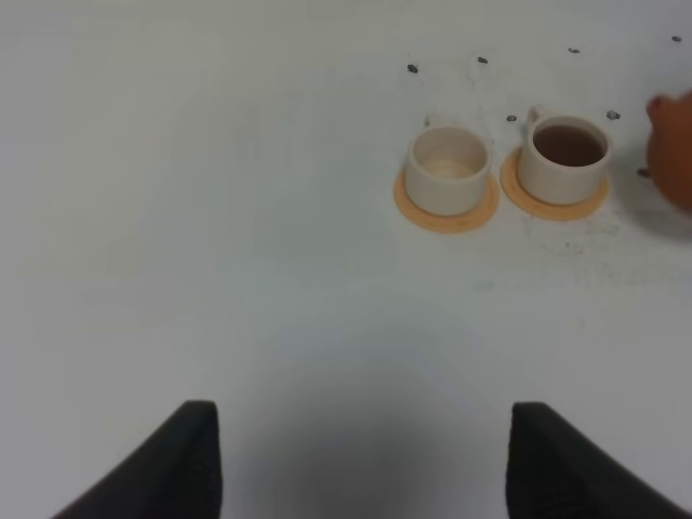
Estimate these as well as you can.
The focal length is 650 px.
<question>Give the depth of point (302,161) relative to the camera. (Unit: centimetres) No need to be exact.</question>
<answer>48 cm.</answer>
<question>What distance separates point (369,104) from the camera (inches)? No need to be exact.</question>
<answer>20 in.</answer>
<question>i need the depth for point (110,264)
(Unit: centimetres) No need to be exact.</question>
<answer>42 cm.</answer>
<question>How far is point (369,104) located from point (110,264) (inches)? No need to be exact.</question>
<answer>9 in.</answer>
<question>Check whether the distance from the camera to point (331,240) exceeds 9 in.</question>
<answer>Yes.</answer>
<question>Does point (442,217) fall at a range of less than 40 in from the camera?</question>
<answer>Yes.</answer>
